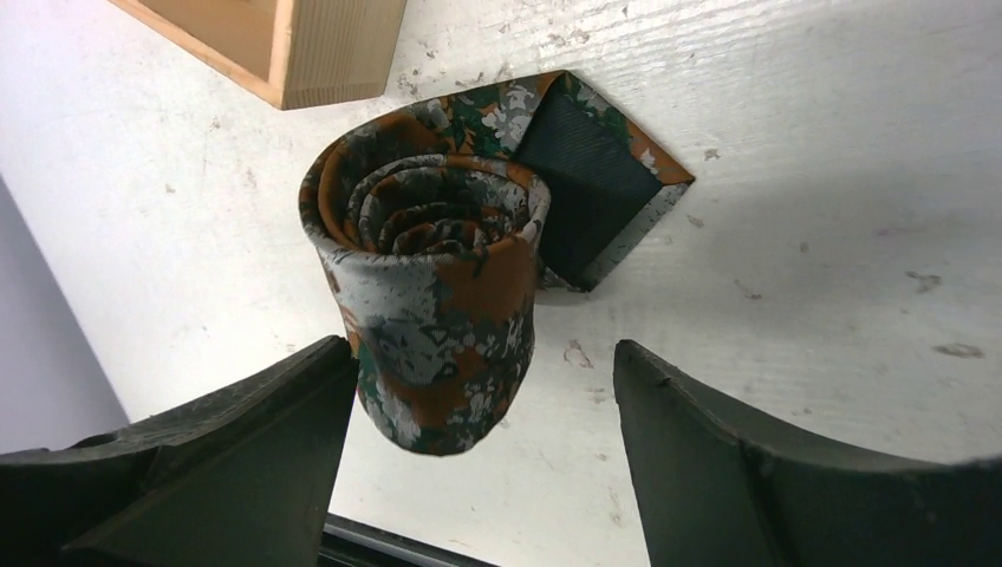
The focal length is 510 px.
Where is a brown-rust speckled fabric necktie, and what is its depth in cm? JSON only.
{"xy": [502, 186], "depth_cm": 18.2}
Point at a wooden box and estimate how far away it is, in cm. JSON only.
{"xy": [304, 50], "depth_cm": 16.0}
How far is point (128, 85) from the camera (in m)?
0.29
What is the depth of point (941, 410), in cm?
15.8
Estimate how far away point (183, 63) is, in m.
0.26
